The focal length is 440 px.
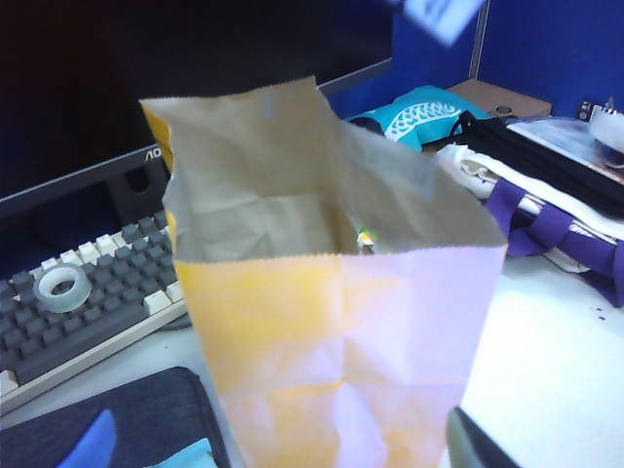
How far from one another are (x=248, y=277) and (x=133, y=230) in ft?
1.374

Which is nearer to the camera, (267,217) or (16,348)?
(267,217)

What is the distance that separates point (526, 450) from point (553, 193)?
0.286m

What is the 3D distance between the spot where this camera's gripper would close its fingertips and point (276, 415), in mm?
89

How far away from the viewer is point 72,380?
414mm

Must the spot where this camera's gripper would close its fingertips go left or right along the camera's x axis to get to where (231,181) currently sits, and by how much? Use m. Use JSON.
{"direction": "left", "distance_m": 0.041}

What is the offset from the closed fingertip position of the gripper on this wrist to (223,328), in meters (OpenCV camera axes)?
(-0.022, -0.008, 0.047)

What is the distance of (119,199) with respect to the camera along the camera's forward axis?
503 mm

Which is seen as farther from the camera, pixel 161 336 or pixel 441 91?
pixel 441 91

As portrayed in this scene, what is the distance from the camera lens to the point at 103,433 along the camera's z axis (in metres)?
0.089

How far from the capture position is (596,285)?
0.480 metres

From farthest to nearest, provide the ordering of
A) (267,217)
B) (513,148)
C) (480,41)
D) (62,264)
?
1. (480,41)
2. (513,148)
3. (62,264)
4. (267,217)

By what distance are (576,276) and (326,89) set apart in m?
0.346

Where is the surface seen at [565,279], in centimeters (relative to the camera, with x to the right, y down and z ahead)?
(27.1, 4.9, 49.1)

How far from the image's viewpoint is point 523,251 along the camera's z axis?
0.486 m

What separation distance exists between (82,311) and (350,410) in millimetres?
353

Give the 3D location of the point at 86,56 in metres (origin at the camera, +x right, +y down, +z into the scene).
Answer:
(-0.172, -0.131, 0.326)

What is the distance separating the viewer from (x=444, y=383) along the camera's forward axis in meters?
0.169

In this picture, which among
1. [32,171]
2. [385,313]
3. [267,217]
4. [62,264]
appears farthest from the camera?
[62,264]

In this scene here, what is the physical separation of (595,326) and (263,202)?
371mm

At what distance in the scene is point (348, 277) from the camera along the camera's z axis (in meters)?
0.131

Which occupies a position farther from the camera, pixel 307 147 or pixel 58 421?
pixel 58 421

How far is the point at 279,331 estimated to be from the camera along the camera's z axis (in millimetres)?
144

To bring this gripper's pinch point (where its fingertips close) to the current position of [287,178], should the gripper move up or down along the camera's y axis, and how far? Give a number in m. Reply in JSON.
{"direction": "up", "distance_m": 0.070}

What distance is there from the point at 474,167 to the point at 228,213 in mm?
360

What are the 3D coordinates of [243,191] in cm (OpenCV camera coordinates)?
(-4.5, -2.5, 25.7)

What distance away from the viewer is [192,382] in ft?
1.284
